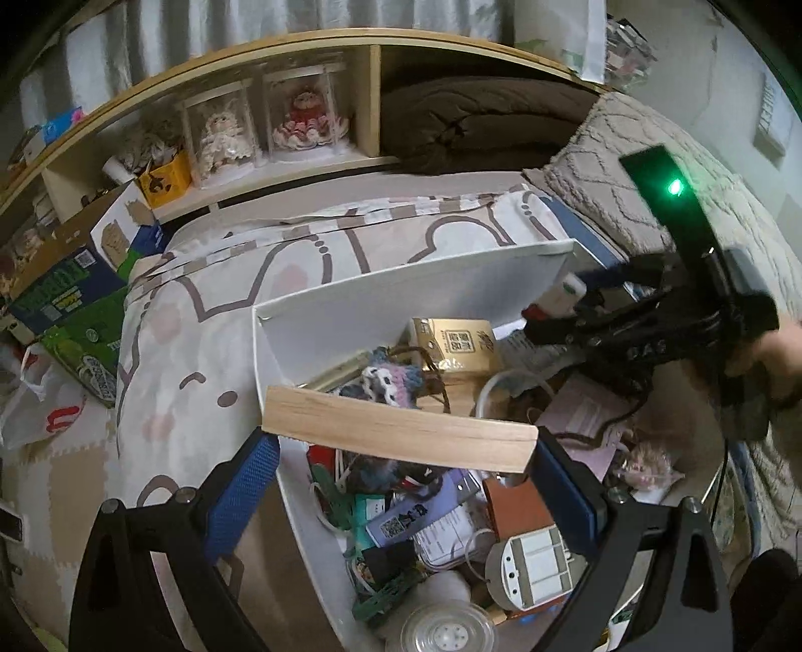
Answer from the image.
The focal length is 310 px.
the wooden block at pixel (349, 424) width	0.017 meters
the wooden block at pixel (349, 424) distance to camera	0.099 meters
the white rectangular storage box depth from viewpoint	0.221 meters
